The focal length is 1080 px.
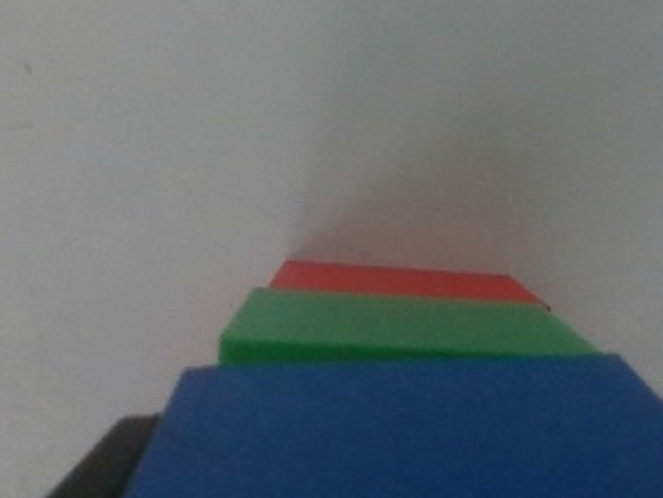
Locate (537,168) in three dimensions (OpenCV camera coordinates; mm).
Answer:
(47, -18, 246)

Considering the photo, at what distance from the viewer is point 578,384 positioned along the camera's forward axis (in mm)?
140

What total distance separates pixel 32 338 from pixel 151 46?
7.0cm

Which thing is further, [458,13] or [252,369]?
[458,13]

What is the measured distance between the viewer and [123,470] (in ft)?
0.35

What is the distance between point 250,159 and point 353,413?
0.13 meters

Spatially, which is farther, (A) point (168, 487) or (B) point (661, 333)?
(B) point (661, 333)

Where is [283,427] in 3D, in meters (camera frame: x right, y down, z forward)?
(-0.005, 0.020, 0.122)

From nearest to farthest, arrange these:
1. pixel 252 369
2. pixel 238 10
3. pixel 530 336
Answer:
pixel 252 369
pixel 530 336
pixel 238 10

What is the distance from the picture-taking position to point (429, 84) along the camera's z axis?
0.803ft

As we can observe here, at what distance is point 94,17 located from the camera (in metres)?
0.24

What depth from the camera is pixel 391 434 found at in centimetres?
12.1

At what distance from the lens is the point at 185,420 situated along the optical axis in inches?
4.79

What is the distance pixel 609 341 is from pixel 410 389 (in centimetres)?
12.4

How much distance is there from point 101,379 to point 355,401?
0.13 meters

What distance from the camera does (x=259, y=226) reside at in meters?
0.24

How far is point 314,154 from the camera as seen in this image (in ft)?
0.80

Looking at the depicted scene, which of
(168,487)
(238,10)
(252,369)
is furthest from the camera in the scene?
(238,10)

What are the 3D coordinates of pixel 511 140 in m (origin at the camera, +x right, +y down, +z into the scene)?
(0.041, -0.025, 0.246)

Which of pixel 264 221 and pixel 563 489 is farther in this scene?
pixel 264 221

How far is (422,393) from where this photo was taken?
0.14 m

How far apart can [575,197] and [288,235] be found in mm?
66
